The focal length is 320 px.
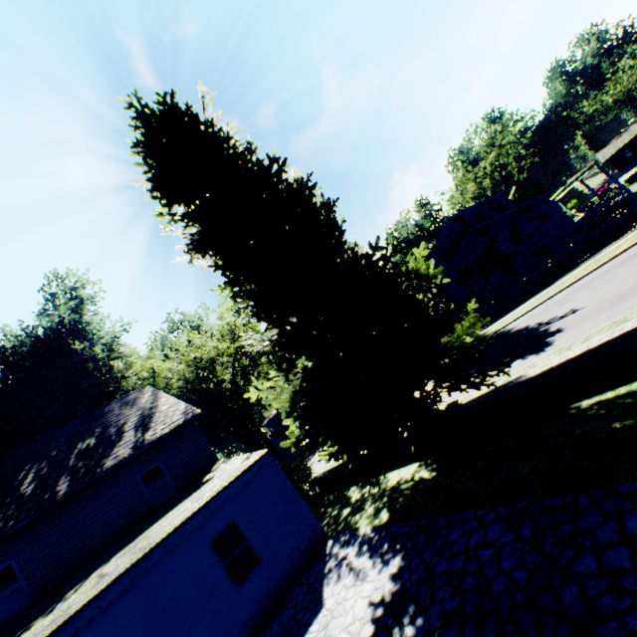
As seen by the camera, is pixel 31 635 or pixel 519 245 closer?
pixel 31 635

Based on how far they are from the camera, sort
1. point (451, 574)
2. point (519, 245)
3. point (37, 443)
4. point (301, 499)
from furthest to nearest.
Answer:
point (519, 245) > point (37, 443) > point (301, 499) > point (451, 574)

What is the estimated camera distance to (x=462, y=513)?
6.59m

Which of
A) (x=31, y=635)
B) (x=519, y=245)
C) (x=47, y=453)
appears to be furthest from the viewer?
(x=519, y=245)

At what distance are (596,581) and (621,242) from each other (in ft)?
62.2

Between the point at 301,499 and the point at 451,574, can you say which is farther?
the point at 301,499

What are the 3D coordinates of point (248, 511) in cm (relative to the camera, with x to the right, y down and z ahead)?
(-224, 616, 1018)

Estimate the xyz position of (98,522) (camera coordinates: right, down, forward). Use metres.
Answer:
(-8.40, 7.75, 12.13)

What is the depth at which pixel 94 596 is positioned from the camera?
300 inches

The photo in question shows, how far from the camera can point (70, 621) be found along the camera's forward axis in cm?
729

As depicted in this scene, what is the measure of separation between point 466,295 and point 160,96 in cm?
2518

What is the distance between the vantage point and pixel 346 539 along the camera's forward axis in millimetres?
9430

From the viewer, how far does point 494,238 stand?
25844 millimetres

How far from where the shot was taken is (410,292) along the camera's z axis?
9570 mm

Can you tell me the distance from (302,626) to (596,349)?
898 cm

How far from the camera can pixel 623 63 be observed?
78.3 m

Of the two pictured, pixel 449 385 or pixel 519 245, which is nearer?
pixel 449 385

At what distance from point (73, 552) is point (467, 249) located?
29904 millimetres

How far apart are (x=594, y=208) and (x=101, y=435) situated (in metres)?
45.9

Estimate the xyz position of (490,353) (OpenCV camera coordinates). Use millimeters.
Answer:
(8802, 1811, 16328)

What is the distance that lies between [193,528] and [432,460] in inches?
292

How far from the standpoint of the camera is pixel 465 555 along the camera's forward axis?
5496 millimetres

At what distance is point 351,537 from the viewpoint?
9305mm
